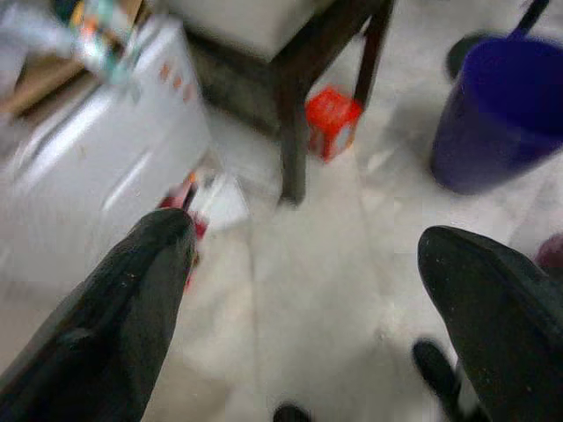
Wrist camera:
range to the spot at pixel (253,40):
19.3 inches
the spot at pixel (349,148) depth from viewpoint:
36.7 inches
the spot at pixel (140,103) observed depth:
19.4 inches
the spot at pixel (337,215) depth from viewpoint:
34.1 inches
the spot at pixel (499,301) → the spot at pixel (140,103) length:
20.3 inches
